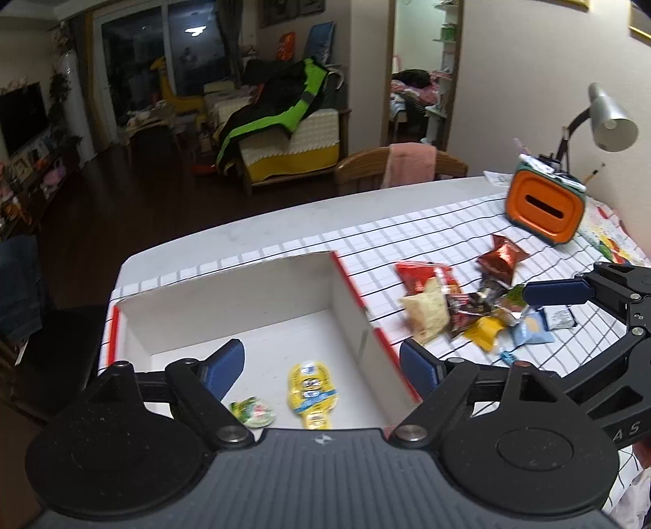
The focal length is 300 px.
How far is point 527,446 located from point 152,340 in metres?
0.413

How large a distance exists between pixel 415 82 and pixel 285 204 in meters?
2.648

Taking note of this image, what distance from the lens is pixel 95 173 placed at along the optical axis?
9.061 ft

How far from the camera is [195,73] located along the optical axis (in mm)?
3526

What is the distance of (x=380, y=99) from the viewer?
79.69 inches

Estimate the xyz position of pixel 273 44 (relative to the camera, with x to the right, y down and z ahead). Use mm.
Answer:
(-592, -2746, 2913)

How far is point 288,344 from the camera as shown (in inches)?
15.48

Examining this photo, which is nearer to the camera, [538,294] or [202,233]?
[538,294]

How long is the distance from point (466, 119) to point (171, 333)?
52.61 inches

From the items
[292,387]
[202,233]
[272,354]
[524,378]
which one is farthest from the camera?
[202,233]

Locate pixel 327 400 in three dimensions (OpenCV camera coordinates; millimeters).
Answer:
(6, 145, 323)

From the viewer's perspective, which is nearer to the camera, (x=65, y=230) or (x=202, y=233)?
(x=202, y=233)

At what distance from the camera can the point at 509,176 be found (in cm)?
80.5

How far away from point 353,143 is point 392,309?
6.616 feet

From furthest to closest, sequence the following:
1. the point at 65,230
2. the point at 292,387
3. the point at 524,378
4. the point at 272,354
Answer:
the point at 65,230 → the point at 272,354 → the point at 292,387 → the point at 524,378

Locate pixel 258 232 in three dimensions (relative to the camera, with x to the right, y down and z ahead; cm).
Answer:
(-12.4, -7.6, 57.6)

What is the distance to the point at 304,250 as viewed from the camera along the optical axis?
536 millimetres

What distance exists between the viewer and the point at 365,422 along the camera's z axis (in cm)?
31.3

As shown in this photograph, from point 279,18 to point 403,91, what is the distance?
1702 millimetres

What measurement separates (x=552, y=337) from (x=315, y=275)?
391 mm

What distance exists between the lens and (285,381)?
35.3 centimetres

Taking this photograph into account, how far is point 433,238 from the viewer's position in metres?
0.565

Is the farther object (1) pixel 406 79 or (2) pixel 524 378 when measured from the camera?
(1) pixel 406 79
